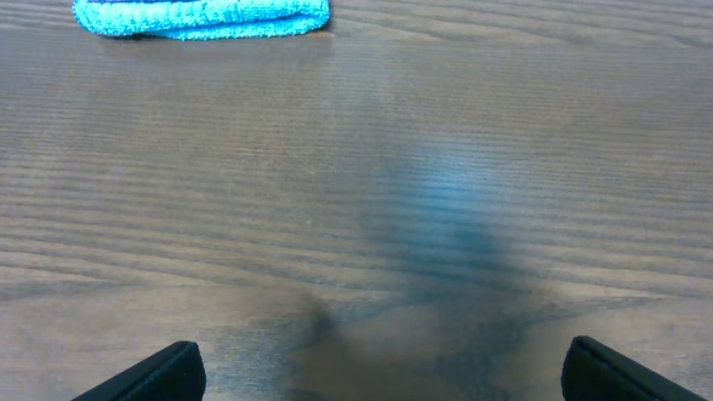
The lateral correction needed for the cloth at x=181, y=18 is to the left.
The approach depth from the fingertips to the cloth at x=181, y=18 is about 8 inches.
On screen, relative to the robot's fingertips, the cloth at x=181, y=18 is higher.
